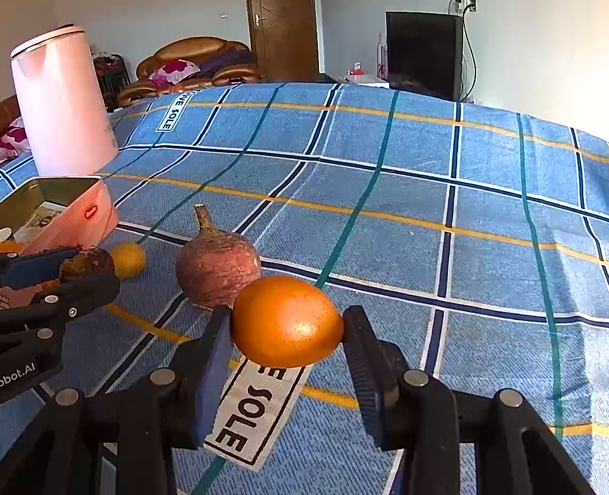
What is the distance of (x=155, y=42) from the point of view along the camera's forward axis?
328.2 cm

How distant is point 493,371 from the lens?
0.488 ft

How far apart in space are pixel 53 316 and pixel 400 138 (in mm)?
345

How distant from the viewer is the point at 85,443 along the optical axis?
5.1 cm

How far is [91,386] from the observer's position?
0.487 feet

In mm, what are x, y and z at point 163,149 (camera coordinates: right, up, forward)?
(-191, 132, 406)

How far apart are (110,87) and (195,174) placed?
3.898 meters

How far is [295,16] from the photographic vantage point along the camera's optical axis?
354.9 centimetres

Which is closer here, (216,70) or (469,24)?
(469,24)

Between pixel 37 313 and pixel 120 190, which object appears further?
pixel 120 190

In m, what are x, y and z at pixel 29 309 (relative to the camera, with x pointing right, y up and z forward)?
(-0.117, -0.029, 0.103)

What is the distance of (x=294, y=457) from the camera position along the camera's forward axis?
128 mm

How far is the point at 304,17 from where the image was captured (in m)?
3.583

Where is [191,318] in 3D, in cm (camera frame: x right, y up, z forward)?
(-6.9, -4.4, 19.1)

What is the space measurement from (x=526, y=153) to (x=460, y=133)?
0.080 m

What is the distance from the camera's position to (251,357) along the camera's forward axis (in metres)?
0.108

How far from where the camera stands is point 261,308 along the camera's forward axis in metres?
0.106

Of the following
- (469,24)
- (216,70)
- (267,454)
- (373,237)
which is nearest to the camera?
(267,454)

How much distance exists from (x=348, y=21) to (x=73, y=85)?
10.943 ft

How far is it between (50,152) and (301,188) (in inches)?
14.11

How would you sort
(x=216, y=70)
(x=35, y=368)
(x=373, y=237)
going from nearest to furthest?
(x=35, y=368)
(x=373, y=237)
(x=216, y=70)

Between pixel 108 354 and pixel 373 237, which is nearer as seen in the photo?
pixel 108 354

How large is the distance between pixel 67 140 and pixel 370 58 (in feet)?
9.270
